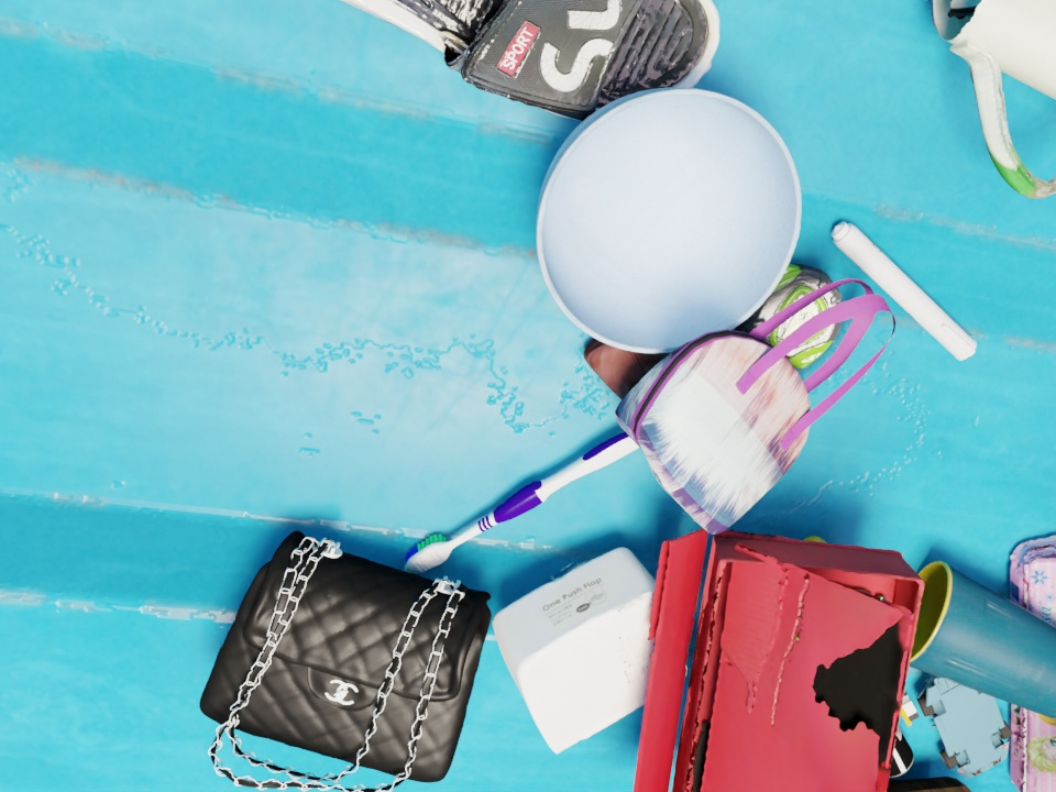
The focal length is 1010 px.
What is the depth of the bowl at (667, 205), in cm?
57.8
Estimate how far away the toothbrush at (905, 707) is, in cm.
73.7
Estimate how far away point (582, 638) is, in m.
0.620
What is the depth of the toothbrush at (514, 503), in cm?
64.6
